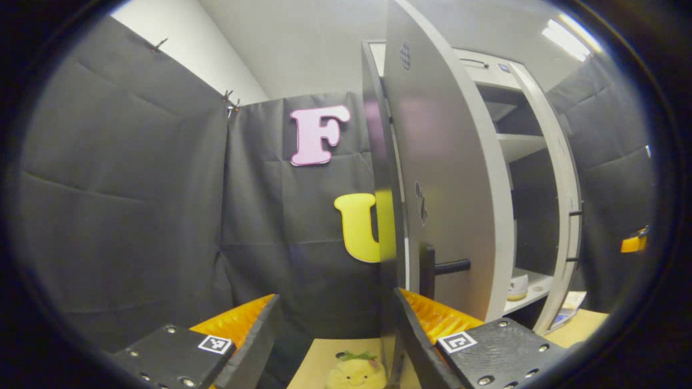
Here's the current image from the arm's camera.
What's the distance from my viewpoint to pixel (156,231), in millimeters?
Approximately 484 mm
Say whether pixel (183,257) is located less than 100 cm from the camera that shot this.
Yep
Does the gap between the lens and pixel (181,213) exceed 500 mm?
Yep
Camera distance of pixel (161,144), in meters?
Approximately 0.544 m
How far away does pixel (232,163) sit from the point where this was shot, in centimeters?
Approximately 94.8 cm
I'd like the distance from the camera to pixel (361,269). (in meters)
Approximately 0.858 m
